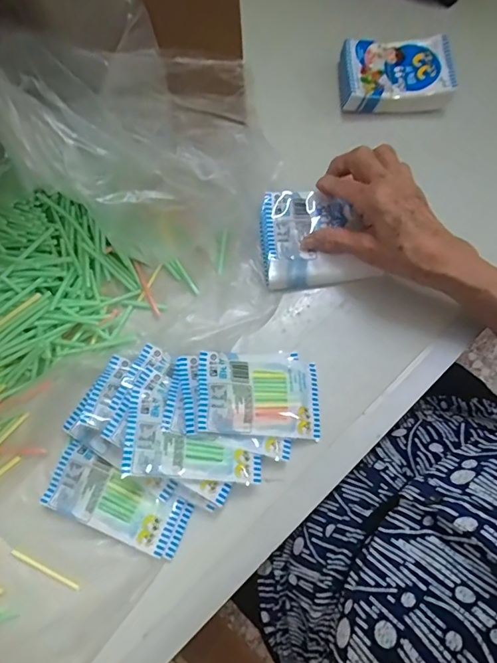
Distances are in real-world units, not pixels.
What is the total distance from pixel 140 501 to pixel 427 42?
526 millimetres

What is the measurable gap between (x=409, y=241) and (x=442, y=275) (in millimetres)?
36

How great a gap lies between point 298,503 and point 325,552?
2.38 inches

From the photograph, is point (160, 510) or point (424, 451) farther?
point (424, 451)

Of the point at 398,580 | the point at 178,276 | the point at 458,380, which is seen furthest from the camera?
the point at 458,380

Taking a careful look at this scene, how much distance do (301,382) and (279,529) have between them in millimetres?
119

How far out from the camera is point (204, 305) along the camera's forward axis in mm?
405

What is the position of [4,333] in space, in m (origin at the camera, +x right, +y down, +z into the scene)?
(-0.200, 0.001, 0.369)

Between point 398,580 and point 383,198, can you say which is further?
point 383,198

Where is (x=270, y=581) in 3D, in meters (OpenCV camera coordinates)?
(0.022, 0.249, 0.448)

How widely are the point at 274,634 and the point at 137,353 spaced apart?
12.26 inches

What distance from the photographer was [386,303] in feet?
1.349

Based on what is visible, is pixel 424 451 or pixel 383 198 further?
pixel 424 451

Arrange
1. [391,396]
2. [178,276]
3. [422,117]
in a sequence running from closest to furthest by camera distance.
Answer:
1. [391,396]
2. [178,276]
3. [422,117]

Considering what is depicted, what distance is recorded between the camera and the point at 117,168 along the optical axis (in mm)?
325

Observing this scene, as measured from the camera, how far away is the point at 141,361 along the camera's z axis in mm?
373

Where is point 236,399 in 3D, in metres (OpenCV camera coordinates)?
(-0.010, 0.053, 0.348)

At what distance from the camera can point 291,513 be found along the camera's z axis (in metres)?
0.365

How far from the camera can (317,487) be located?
1.210ft

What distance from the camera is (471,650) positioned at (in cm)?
22.0

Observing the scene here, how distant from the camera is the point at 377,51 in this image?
1.488ft

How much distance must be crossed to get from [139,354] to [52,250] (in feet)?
0.394

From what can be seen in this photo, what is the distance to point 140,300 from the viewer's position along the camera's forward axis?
0.408m
